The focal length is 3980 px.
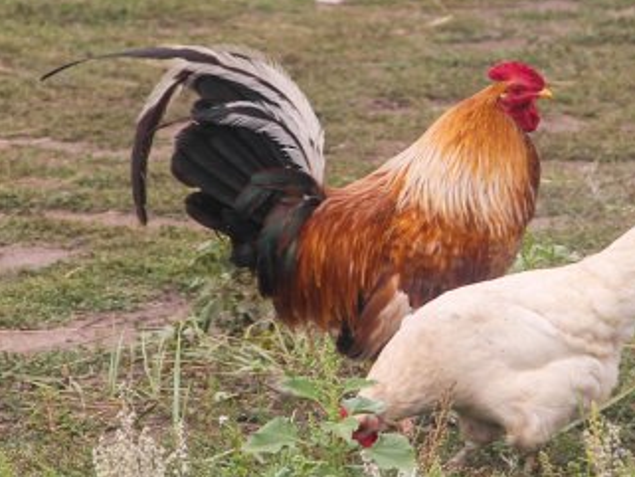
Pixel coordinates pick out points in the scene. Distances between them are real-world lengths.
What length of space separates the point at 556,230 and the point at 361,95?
3747mm

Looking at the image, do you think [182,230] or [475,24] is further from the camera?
[475,24]

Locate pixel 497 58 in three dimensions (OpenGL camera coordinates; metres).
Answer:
(0.86, 0.86, -19.10)

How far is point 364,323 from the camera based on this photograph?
1155 centimetres

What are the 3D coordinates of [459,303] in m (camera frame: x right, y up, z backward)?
(0.36, -0.16, -10.02)

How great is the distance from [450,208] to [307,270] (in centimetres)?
52

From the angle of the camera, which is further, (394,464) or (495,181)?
(495,181)

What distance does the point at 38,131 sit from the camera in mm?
17084

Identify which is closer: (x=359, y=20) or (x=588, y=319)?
(x=588, y=319)

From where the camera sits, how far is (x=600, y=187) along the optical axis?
15.3 metres

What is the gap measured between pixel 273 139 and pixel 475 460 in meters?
1.40

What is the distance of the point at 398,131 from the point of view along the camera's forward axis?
1687 centimetres

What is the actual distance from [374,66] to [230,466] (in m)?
8.90

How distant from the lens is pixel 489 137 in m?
11.4

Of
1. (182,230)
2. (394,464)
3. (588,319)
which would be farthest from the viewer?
(182,230)

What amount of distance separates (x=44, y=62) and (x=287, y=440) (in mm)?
10596

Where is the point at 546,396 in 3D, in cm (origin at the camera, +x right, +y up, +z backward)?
(58, -40, -997)

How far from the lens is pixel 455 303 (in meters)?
10.0

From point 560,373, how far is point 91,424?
63.4 inches

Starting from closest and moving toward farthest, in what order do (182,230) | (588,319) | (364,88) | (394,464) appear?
(394,464)
(588,319)
(182,230)
(364,88)

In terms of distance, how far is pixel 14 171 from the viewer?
630 inches

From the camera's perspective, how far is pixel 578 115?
57.5ft

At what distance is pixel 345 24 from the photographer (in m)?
20.4
